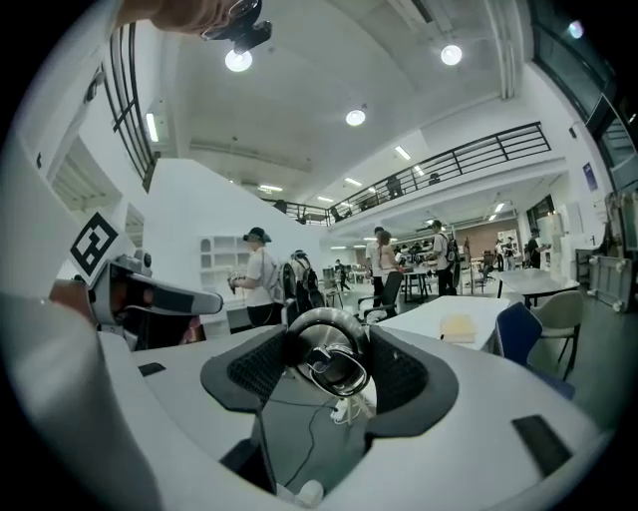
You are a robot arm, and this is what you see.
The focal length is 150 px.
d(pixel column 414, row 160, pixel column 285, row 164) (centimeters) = 420
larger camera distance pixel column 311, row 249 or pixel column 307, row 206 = pixel column 307, row 206
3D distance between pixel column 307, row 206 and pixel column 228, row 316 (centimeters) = 459
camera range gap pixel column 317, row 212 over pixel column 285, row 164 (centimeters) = 108
